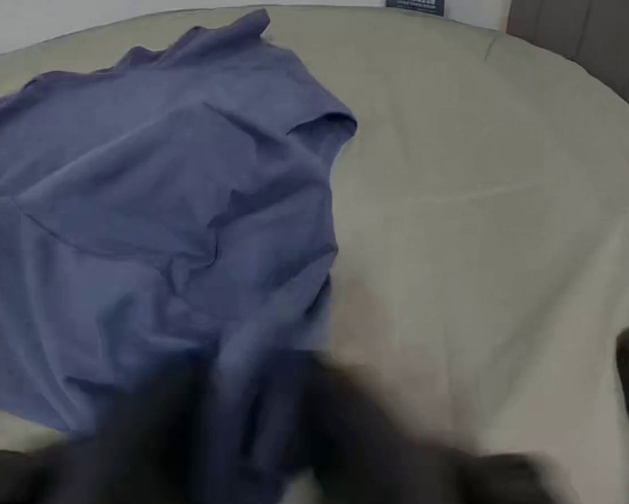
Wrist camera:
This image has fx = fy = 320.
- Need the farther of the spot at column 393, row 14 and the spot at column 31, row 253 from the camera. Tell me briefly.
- My answer is the spot at column 393, row 14.
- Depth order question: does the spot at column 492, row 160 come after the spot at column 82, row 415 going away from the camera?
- yep
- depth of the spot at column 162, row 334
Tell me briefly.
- It's roughly 12.4 centimeters from the lens.
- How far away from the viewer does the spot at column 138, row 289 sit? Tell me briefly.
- Depth: 13.2 centimeters.
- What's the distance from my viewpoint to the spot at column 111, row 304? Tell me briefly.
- Somewhere near 12.6 centimeters.
